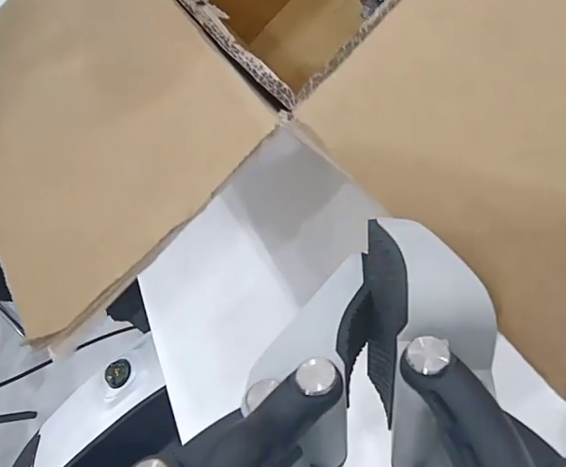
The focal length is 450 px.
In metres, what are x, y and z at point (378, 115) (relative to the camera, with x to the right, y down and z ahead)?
(0.030, -0.037, 0.143)

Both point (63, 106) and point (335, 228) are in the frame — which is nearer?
point (63, 106)

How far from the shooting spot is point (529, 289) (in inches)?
4.58

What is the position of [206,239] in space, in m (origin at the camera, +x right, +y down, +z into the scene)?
(-0.064, 0.008, 0.411)

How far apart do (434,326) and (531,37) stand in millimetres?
94

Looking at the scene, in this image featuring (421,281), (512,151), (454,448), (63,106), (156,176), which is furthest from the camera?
(63,106)

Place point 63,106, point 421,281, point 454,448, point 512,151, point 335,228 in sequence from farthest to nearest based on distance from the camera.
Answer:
point 335,228 > point 63,106 > point 512,151 > point 421,281 > point 454,448

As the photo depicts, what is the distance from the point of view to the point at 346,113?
0.486 feet

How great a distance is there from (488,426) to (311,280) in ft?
0.870

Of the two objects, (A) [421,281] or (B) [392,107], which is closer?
(A) [421,281]

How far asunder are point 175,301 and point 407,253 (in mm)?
336

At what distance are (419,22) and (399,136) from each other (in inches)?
1.51

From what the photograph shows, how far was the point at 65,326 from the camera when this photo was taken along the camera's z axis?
0.599 feet

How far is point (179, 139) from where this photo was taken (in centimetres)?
18.6

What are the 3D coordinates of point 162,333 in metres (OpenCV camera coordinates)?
(-0.097, 0.084, 0.408)

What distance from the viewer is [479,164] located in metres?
0.127

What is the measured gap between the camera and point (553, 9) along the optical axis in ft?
0.386

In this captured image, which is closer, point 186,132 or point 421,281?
point 421,281

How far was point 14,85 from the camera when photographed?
28.0cm

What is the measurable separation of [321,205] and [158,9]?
171 mm

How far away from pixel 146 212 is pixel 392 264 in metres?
0.109

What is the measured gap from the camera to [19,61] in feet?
0.956

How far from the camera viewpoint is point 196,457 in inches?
3.13
